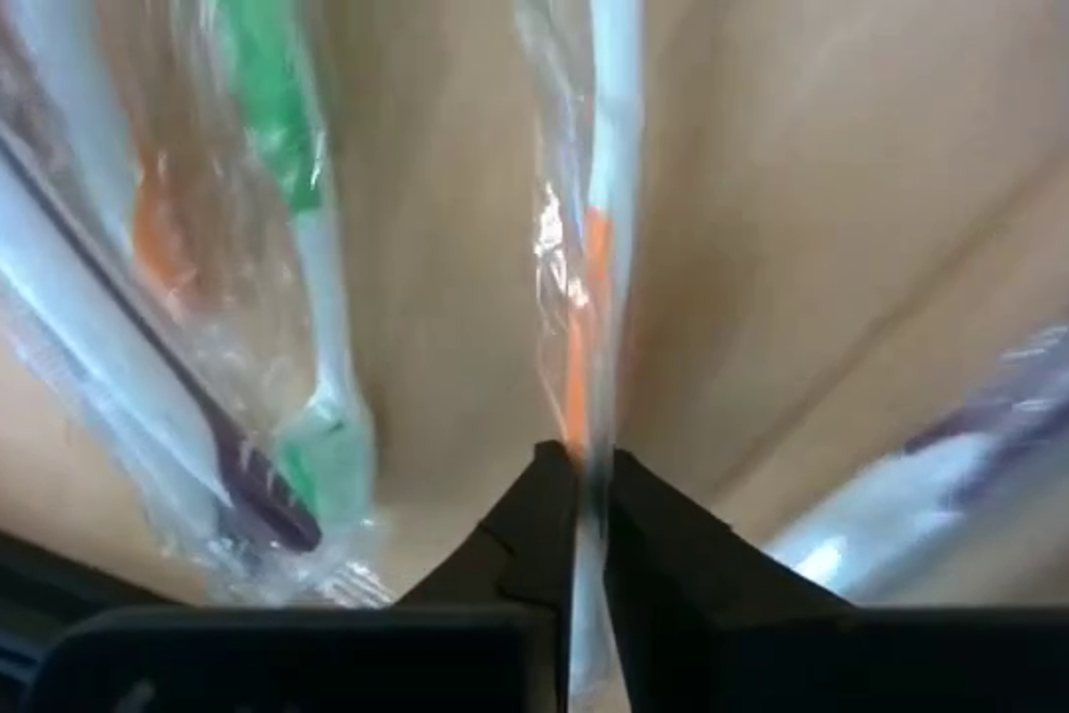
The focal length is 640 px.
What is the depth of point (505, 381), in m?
0.11
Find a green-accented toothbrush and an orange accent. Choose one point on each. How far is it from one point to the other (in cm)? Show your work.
Green-accented toothbrush: pixel (325, 448), depth ~ 11.3 cm
Orange accent: pixel (161, 256), depth ~ 10.0 cm
Difference in the image plane ~ 3.9 cm
Depth difference = 11.3 - 10.0 = 1.3 cm
Straight-line distance = sqrt(difference in the image plane**2 + depth difference**2) = sqrt(3.9**2 + 1.3**2) = 4.1 cm
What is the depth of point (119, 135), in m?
0.09
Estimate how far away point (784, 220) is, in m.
0.09
